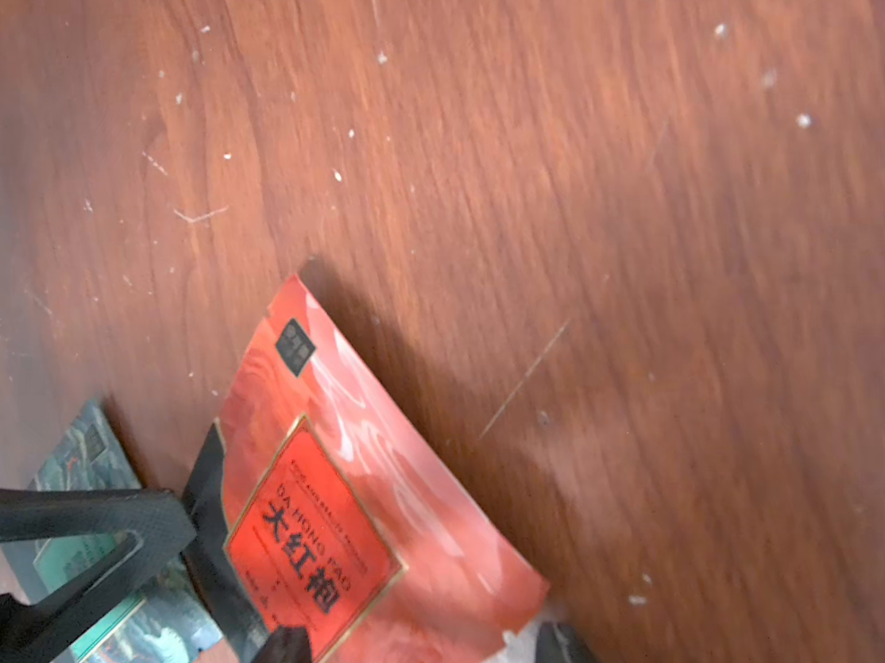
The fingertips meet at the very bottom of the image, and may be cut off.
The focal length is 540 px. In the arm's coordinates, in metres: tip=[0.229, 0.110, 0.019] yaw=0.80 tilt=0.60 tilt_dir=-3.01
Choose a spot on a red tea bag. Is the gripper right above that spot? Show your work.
Red tea bag: at (349, 531)
Where the gripper would land: (448, 635)
Error right in the picture ≈ -0.022 m
Error up in the picture ≈ 0.015 m
Picture right, in the arm's axes = (cos(yaw), sin(yaw)) = (cos(0.80), sin(0.80)) = (0.697, 0.717)
Picture up, in the arm's axes = (-sin(yaw), cos(yaw)) = (-0.717, 0.697)
Move = error right × picture right + error up × picture up = -0.022 × (0.697, 0.717) + 0.015 × (-0.717, 0.697) = (-0.026, -0.005) m
New position = tip + move = (0.229, 0.110) + (-0.026, -0.005) = (0.203, 0.105) m
Length of the move = √((-0.026)² + (-0.005)²) = 0.026 m
Lined up (within 0.02 m)? 0.026 ≥ 0.02, so no
